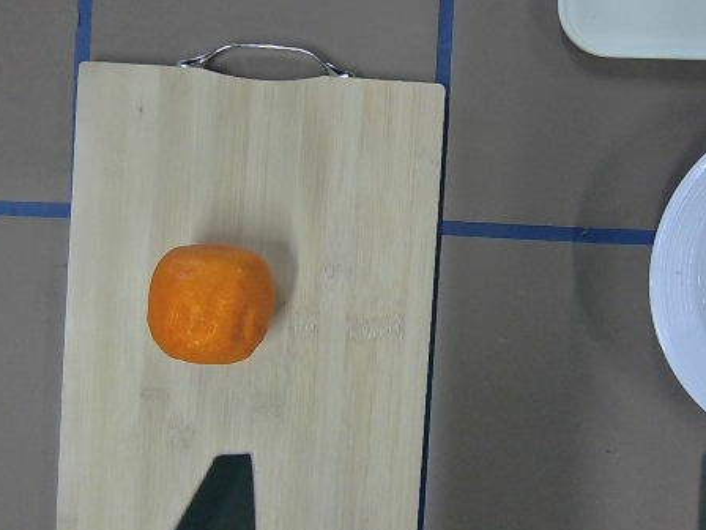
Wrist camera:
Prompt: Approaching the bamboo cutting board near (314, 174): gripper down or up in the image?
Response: up

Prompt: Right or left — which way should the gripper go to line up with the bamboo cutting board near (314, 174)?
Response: left

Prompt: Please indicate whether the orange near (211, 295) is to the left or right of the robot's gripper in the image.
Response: left

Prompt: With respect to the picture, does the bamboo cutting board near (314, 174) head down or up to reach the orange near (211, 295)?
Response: down

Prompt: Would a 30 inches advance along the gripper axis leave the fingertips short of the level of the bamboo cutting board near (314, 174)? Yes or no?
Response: No

